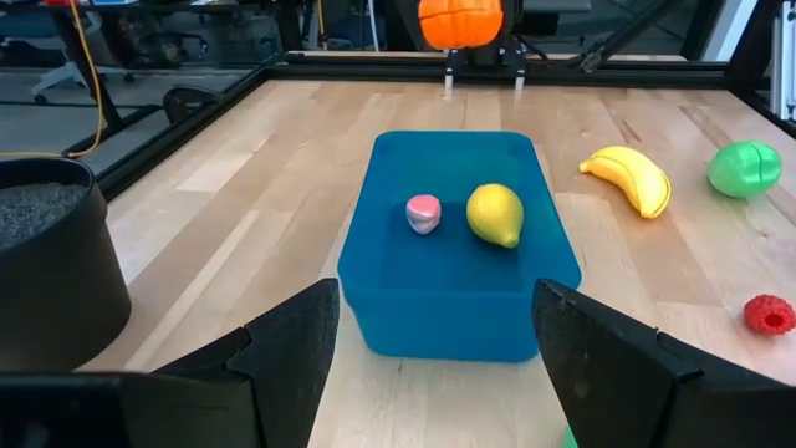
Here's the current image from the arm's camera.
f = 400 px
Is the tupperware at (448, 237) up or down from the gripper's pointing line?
In the gripper's own frame, pointing straight at the tupperware at (448, 237) requires the gripper to move down.
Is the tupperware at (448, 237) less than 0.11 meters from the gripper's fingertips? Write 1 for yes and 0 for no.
0
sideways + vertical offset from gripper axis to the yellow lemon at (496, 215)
In the end effector's frame, pointing the fingers straight at the yellow lemon at (496, 215) calls for a shift of 0.060 meters to the right and 0.038 meters down.
